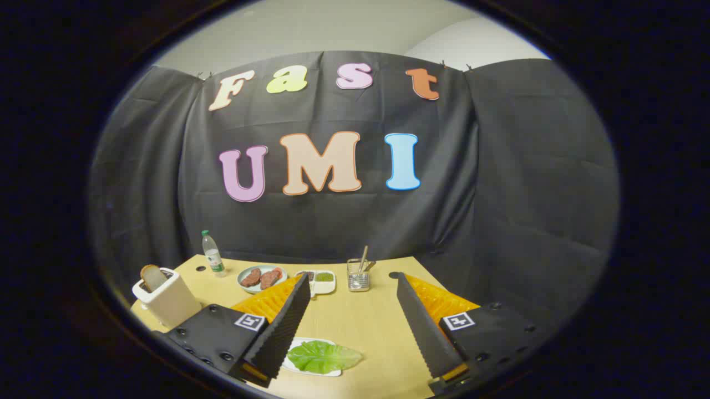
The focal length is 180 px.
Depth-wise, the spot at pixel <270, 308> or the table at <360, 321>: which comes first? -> the spot at pixel <270, 308>
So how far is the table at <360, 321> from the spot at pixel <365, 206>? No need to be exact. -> around 551 mm
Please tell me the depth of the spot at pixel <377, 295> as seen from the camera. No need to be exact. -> around 552 mm
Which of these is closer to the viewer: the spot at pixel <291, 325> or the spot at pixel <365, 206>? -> the spot at pixel <291, 325>
